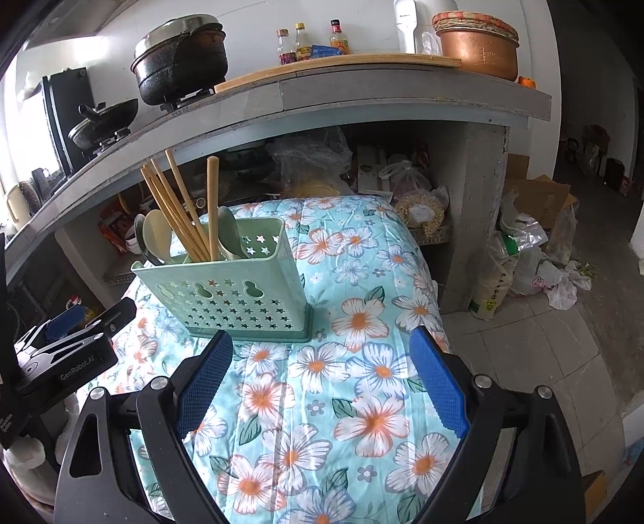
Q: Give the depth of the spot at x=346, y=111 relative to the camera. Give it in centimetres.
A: ~39 centimetres
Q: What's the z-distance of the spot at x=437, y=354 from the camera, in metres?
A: ~0.09 metres
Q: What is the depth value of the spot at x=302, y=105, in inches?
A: ~14 inches
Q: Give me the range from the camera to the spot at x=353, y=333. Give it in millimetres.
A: ~277 millimetres
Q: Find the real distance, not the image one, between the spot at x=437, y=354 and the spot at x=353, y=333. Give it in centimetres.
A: ~19 centimetres
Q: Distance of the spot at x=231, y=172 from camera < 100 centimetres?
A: Yes
